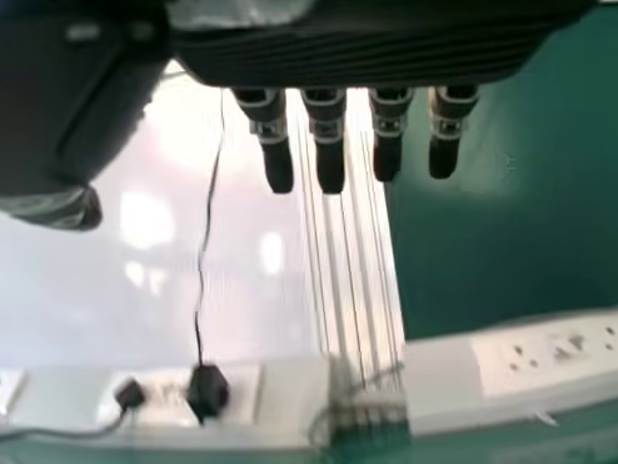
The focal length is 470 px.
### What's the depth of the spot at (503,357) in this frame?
50.0 cm

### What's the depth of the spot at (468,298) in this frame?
57.5 cm

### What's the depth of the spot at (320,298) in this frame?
62.4 cm

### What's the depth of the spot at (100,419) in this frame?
56.4 cm

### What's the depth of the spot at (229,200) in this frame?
68.2 cm

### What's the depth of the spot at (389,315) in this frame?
59.9 cm

